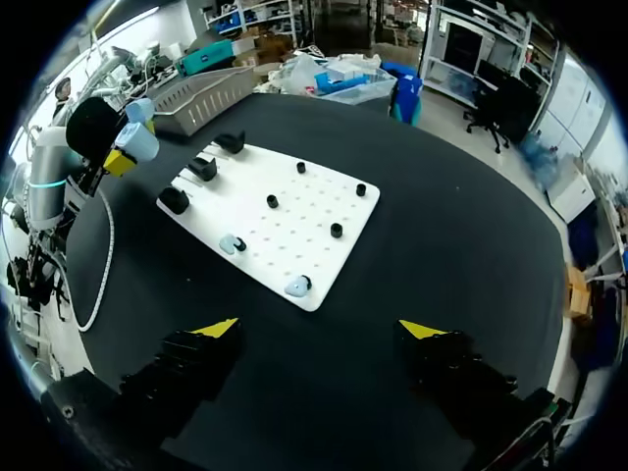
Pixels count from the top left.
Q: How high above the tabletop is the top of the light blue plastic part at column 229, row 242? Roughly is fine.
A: Roughly 4 centimetres
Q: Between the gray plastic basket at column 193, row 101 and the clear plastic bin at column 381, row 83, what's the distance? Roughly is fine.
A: Roughly 58 centimetres
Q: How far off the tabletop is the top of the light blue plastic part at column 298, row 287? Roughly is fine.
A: Roughly 4 centimetres
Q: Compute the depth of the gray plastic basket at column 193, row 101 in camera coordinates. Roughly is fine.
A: Roughly 29 centimetres
